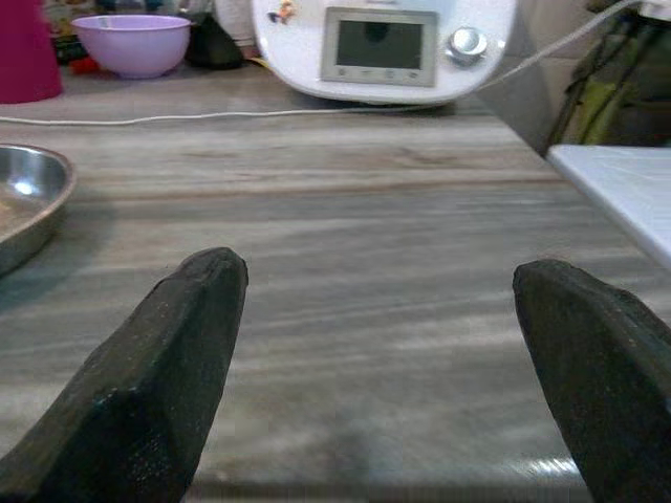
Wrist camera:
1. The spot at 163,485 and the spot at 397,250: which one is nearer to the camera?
the spot at 163,485
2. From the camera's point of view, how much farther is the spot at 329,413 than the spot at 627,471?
9.4 centimeters
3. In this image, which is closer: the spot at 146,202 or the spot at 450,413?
the spot at 450,413
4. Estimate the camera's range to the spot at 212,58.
60.5 centimeters
